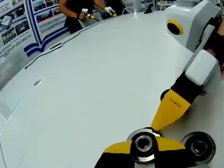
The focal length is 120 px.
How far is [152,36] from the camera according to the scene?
1.407 feet

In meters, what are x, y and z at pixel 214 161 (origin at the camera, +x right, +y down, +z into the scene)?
(0.107, 0.091, 0.078)

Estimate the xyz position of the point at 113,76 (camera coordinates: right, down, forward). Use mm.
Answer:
(2, -17, 275)

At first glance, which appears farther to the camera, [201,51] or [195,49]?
[195,49]

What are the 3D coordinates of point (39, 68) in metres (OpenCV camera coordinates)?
(-0.380, -0.076, 0.544)

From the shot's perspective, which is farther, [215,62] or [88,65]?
[88,65]

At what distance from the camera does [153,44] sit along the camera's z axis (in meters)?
0.36

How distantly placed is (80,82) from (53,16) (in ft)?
7.91

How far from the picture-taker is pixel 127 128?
0.16 meters

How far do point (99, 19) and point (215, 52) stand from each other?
1.75 metres

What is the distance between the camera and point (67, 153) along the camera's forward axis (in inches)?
6.07

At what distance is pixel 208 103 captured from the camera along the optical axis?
0.14 metres

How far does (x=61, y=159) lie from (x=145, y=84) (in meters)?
0.20

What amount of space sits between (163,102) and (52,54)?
723 mm

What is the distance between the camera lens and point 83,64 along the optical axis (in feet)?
1.26

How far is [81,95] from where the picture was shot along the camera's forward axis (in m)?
0.25

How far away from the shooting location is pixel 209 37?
0.09m

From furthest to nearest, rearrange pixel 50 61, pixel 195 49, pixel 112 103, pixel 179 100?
1. pixel 50 61
2. pixel 112 103
3. pixel 195 49
4. pixel 179 100

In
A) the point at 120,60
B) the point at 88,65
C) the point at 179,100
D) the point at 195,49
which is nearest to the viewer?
the point at 179,100

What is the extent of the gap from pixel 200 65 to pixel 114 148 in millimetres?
107

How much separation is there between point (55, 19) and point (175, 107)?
103.91 inches

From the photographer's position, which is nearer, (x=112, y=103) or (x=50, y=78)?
(x=112, y=103)

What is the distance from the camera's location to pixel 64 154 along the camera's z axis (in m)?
0.15
